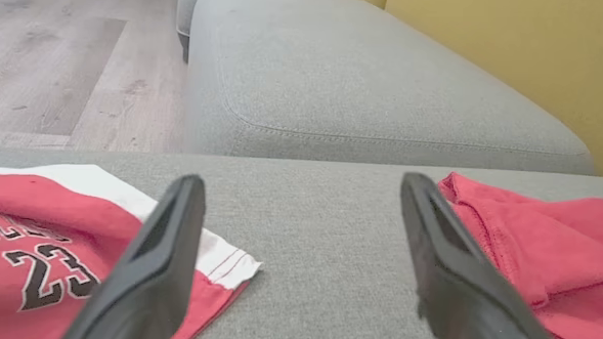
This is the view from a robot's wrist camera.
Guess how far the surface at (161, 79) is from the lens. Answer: Somewhere near 158.8 centimeters.
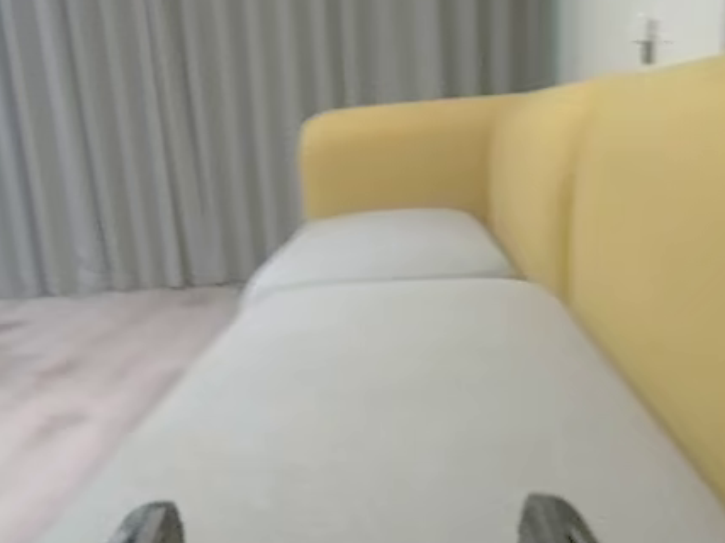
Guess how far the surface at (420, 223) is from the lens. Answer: Somewhere near 225.6 centimeters.
